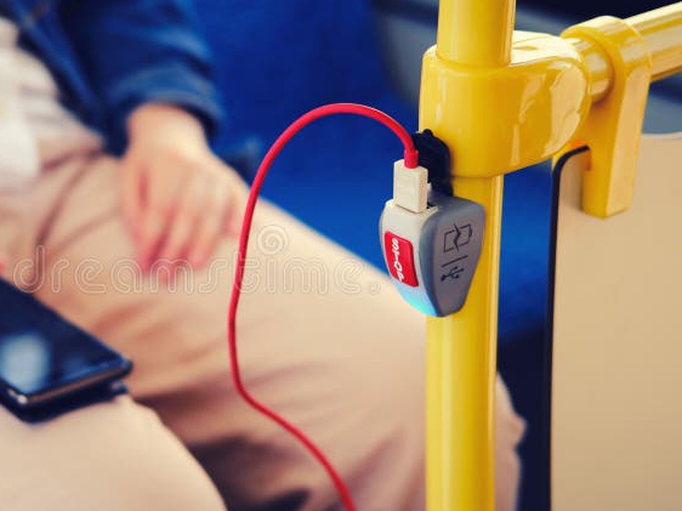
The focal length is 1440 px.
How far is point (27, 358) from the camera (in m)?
0.841
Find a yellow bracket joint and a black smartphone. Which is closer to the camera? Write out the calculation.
Yellow bracket joint: at (613, 113), depth: about 65.2 cm
Black smartphone: at (17, 344), depth: about 85.6 cm
Depths: 65.2 < 85.6
Closer to the camera: yellow bracket joint
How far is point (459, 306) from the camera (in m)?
0.649
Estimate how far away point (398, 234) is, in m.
0.631
